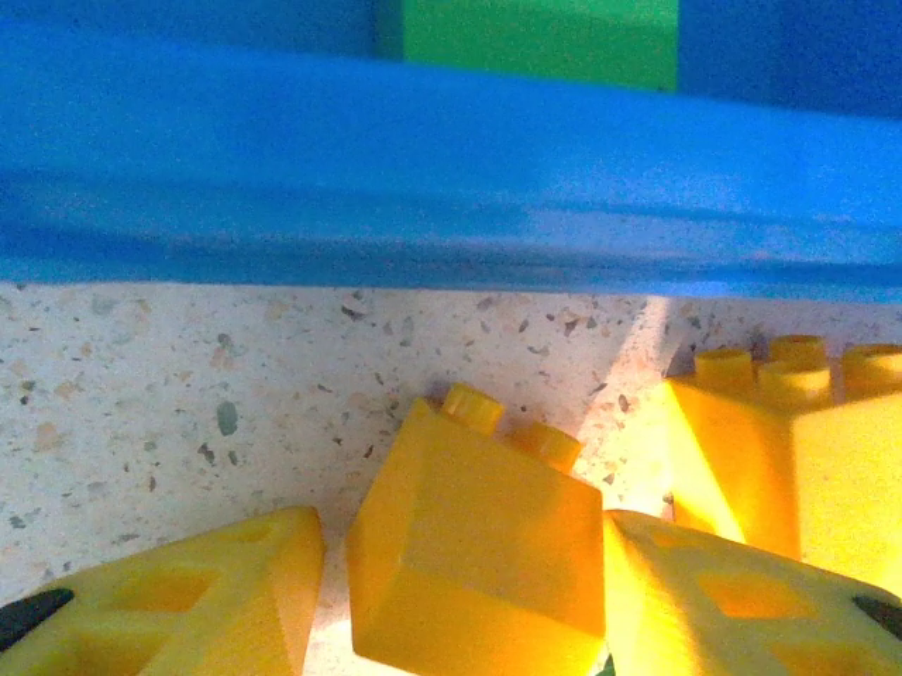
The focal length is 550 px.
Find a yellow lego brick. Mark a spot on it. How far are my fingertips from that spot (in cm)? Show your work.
Where the fingertips would meet: at (458, 538), depth: about 9.3 cm
Yellow lego brick: at (474, 538), depth: about 7.8 cm
Forward = object depth - fingertip depth = 7.8 - 9.3 = -1.5 cm
Right of the fingertips: about 0.2 cm
Down from the fingertips: about -0.5 cm
Distance = sqrt(forward^2 + right^2 + down^2) = sqrt((-1.5)^2 + 0.2^2 + (-0.5)^2) = 1.6 cm
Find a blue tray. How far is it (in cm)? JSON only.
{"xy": [176, 148], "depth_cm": 3.4}
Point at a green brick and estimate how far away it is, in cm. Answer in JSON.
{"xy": [587, 41], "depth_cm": 5.9}
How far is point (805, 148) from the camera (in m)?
0.043
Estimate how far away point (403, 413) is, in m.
0.096
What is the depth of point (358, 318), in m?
0.093
